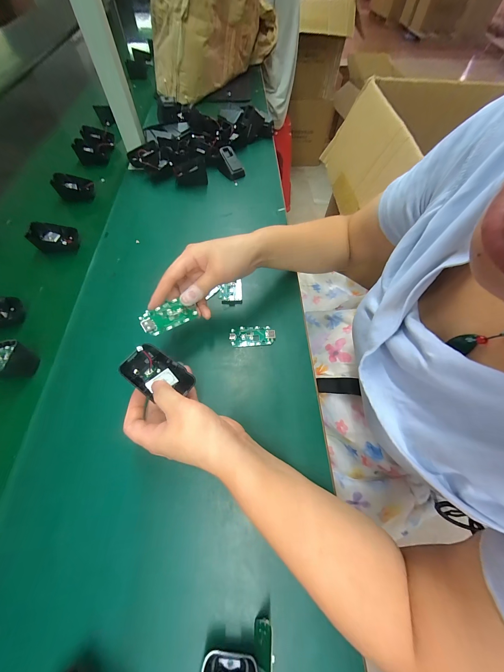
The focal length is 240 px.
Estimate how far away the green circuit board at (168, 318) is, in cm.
28.7
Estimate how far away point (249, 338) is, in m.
0.345
